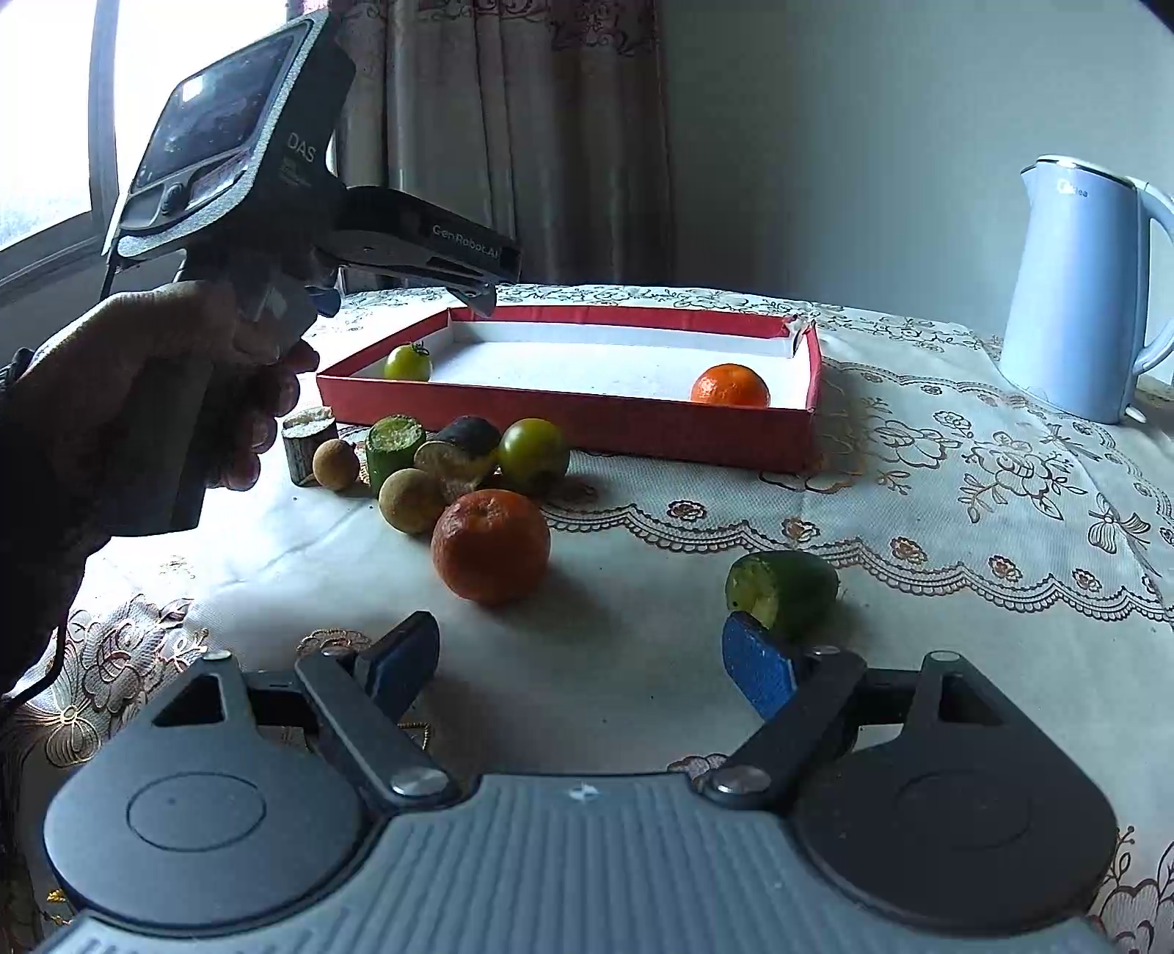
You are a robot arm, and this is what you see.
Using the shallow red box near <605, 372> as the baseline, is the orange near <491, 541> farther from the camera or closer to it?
closer
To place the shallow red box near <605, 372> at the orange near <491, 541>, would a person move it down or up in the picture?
down
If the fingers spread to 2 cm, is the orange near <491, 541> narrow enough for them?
no
